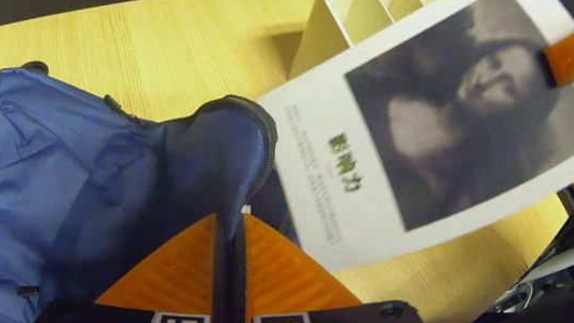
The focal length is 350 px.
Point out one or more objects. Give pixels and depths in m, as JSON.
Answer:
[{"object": "wooden table", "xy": [166, 41], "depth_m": 0.514}]

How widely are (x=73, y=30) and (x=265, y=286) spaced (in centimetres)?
59.3

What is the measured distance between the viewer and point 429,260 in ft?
1.53

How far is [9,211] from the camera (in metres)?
0.26

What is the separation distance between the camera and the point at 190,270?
0.10m

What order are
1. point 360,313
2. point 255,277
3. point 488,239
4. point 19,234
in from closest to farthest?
point 360,313 < point 255,277 < point 19,234 < point 488,239

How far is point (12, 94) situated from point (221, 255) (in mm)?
333

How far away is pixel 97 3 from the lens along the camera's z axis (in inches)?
19.23

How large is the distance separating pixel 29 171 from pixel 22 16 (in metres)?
0.39

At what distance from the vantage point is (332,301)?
94 mm

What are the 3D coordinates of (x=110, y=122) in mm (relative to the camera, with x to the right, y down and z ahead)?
(-187, -41, 332)

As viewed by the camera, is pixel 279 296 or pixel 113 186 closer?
pixel 279 296

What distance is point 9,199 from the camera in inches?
10.20

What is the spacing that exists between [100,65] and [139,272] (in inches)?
19.03

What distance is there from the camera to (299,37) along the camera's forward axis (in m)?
0.60

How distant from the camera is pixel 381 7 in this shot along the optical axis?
419mm

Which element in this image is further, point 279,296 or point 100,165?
point 100,165

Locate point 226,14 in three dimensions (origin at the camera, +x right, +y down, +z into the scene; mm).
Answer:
(-108, -306, 577)
